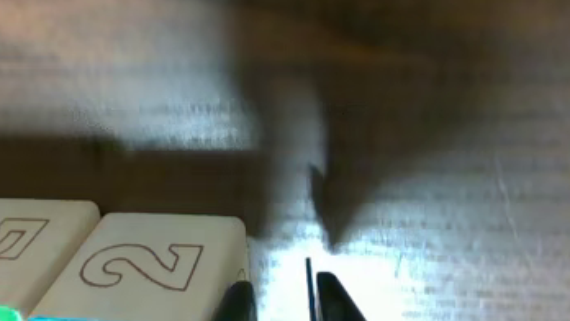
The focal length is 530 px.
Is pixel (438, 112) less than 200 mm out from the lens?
Yes
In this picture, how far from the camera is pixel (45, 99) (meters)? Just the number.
0.098
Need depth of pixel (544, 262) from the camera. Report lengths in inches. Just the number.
4.0
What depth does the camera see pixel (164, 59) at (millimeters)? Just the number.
92
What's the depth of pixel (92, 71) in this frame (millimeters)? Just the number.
94
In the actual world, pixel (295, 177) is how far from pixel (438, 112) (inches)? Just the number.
1.1
